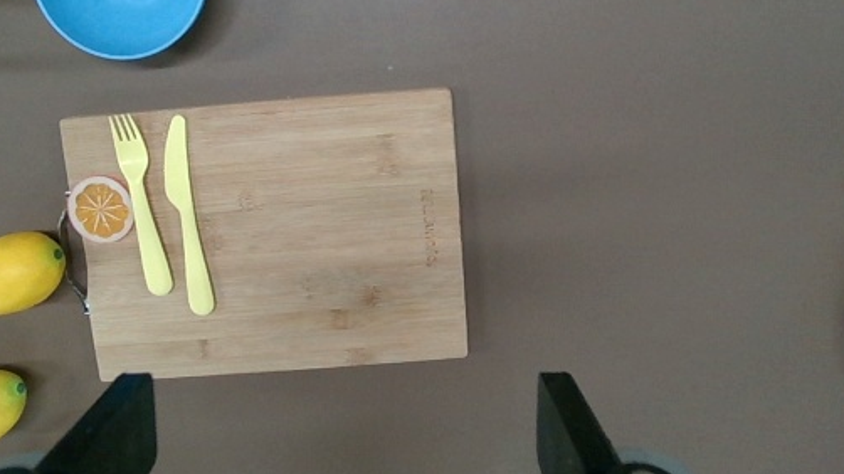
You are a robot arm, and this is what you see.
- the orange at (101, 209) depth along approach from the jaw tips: 38.4 centimetres
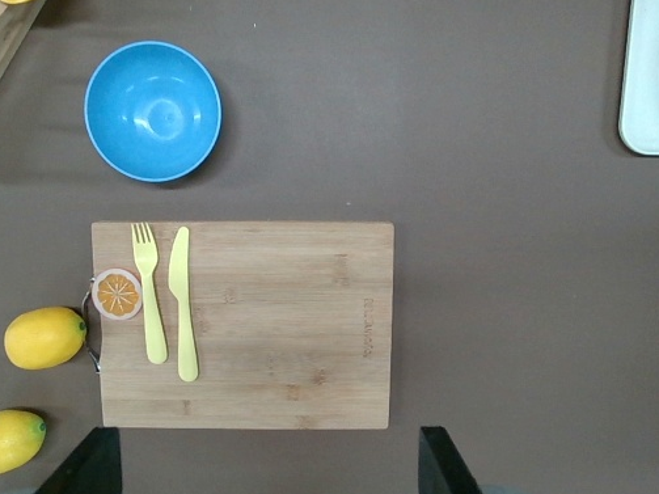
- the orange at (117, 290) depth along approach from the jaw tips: 39.0 centimetres
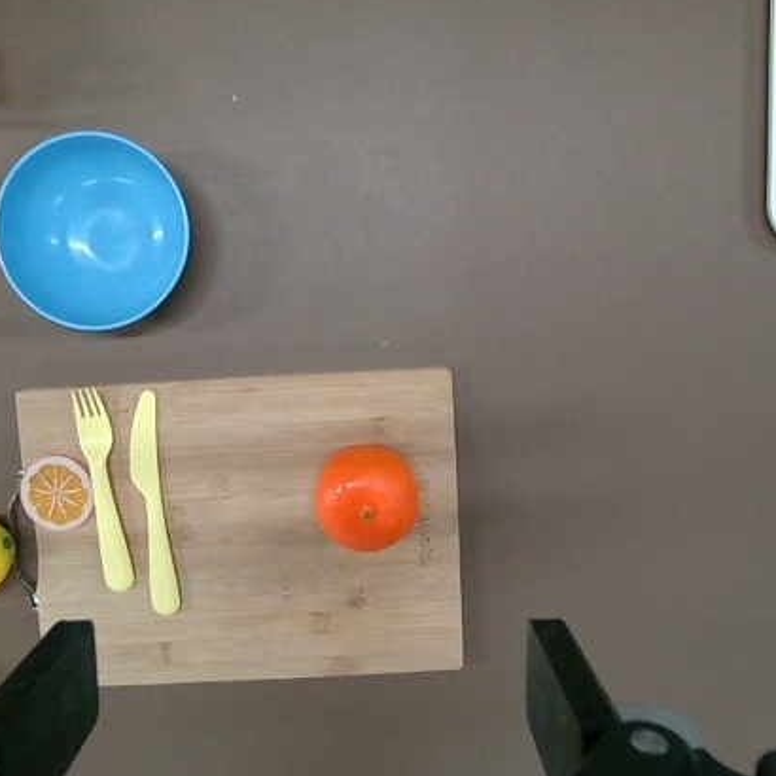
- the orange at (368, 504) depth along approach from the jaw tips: 32.7 centimetres
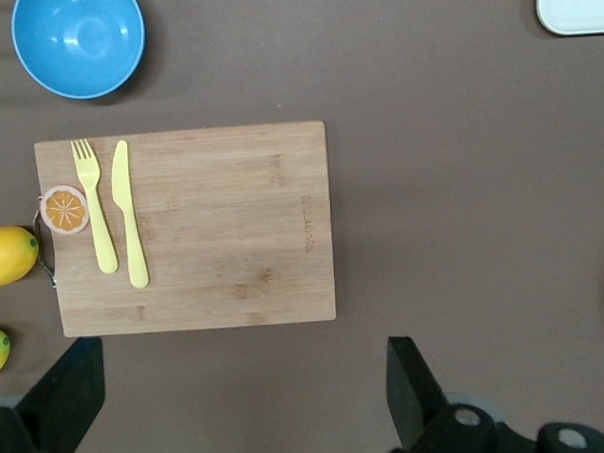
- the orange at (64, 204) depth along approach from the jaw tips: 38.4 centimetres
